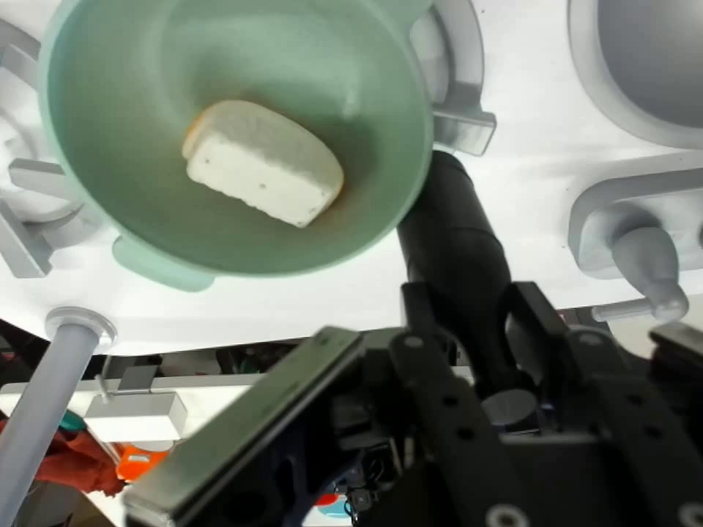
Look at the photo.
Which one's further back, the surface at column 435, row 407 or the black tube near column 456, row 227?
The black tube near column 456, row 227

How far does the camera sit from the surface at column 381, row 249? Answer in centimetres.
30.7 centimetres

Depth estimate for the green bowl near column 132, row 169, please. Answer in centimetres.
19.5 centimetres

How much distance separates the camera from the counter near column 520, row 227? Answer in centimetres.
28.9 centimetres

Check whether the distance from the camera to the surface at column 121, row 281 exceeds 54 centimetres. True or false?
False

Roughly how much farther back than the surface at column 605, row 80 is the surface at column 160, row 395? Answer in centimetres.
66.0 centimetres

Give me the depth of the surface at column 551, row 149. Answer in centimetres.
25.5 centimetres

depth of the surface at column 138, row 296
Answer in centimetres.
34.5 centimetres

